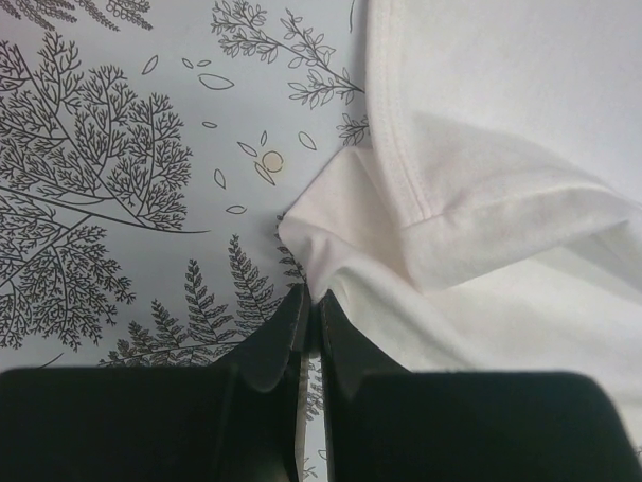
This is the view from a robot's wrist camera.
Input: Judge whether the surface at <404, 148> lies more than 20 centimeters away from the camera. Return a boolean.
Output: false
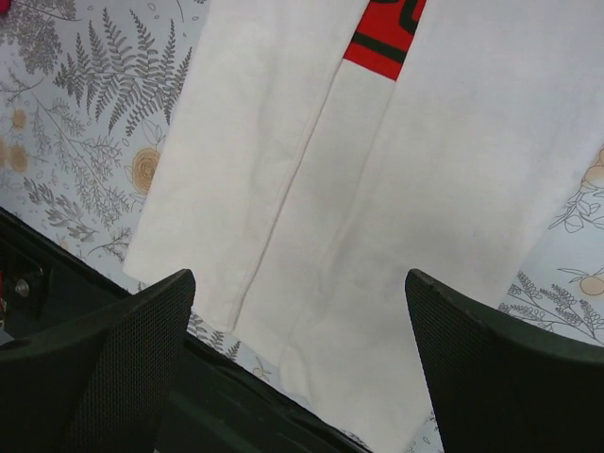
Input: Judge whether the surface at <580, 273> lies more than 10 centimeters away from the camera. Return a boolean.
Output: true
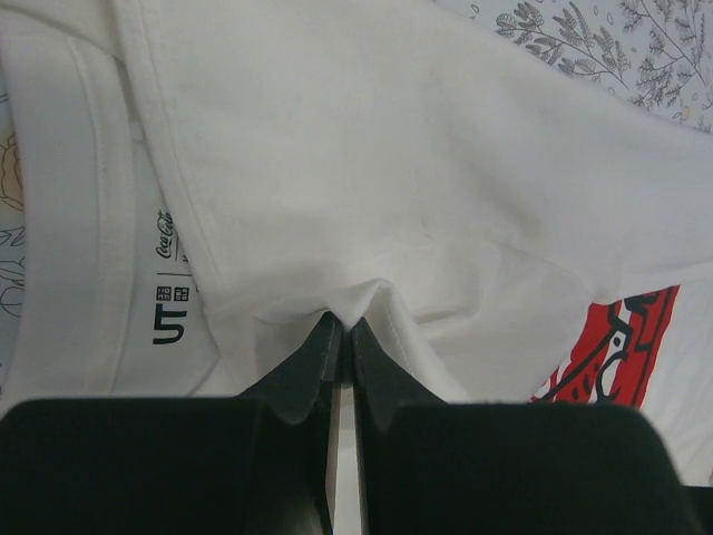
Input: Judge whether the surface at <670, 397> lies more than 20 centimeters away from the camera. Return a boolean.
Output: true
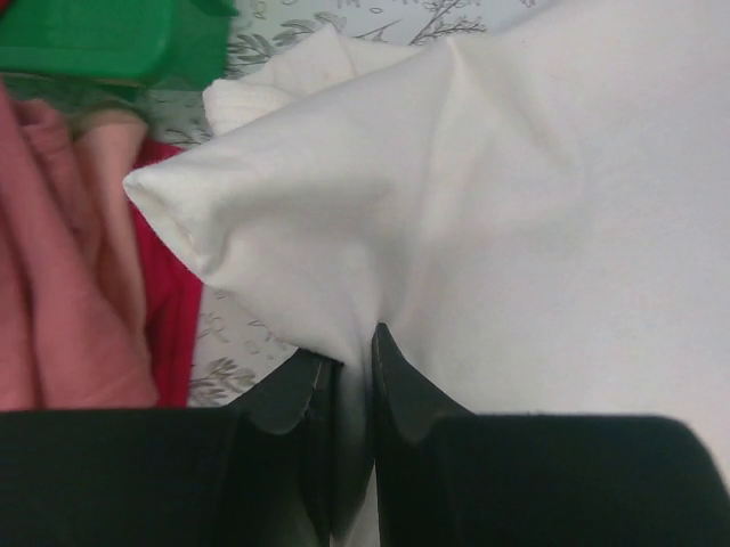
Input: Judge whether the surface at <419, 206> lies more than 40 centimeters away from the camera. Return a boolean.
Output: false
